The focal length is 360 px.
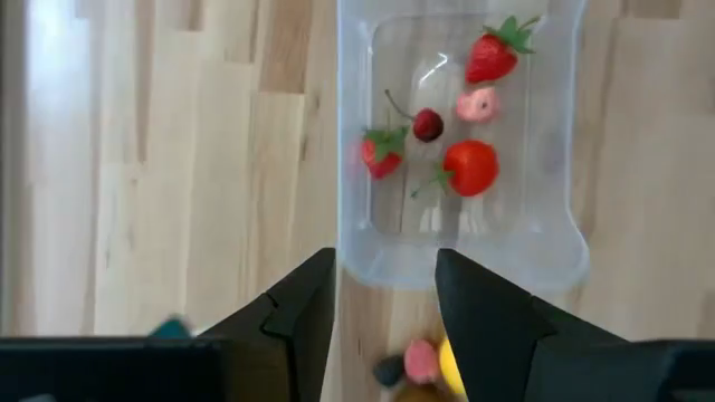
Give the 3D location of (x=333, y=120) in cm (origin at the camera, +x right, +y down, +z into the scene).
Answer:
(-2.1, -6.6, 28.5)

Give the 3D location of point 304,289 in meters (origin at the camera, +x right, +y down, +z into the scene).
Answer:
(-0.012, 0.018, 0.077)

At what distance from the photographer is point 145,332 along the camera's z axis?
1.057 feet

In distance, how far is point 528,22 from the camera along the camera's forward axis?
258 mm

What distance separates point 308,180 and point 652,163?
10.10 inches

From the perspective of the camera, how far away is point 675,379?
0.122 ft

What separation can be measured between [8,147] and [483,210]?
0.413 metres

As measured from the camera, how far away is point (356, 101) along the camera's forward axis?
28.1 cm

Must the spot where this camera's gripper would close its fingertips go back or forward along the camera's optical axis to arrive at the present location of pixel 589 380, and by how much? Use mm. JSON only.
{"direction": "back", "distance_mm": 62}

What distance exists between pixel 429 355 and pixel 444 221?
104 millimetres

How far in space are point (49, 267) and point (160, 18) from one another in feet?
0.798

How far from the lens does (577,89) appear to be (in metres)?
0.263

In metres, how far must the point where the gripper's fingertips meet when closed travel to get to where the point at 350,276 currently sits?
0.191

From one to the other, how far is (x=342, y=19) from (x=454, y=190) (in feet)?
0.514

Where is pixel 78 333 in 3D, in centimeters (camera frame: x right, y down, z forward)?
(-25.9, 11.9, 32.9)

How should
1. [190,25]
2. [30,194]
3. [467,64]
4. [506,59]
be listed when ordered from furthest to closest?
[30,194]
[190,25]
[467,64]
[506,59]

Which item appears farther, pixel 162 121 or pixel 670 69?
pixel 162 121

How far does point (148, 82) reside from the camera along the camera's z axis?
0.299 m

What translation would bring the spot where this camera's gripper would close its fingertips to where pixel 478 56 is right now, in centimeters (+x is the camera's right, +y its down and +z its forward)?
(7.0, -12.0, 13.5)

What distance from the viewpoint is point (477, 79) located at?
25.6cm

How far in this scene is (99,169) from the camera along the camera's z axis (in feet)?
1.020

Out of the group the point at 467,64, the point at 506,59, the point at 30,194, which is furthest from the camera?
the point at 30,194

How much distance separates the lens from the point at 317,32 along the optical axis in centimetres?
27.9

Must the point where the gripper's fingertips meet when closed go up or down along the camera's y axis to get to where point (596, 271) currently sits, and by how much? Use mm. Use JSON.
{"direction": "down", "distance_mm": 32}

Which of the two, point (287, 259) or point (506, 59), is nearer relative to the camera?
point (506, 59)

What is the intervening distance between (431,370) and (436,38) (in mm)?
252
